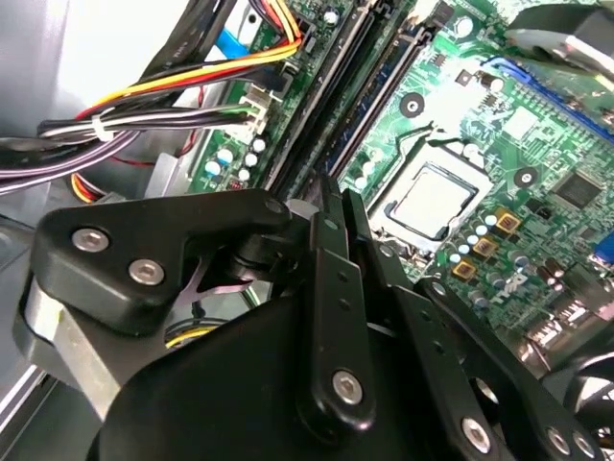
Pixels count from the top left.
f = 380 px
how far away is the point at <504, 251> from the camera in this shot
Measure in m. The depth is 0.225 metres.
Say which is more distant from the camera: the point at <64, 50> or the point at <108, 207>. The farther one is the point at <64, 50>.
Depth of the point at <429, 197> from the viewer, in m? 0.204 metres.
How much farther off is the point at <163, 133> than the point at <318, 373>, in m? Close to 0.147 metres.
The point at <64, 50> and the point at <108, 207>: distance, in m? About 0.162 metres.
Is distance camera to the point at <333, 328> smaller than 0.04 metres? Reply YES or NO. NO
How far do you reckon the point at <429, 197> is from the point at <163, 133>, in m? approx 0.150 metres
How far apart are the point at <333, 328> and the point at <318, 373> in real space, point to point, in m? Just about 0.013 metres.
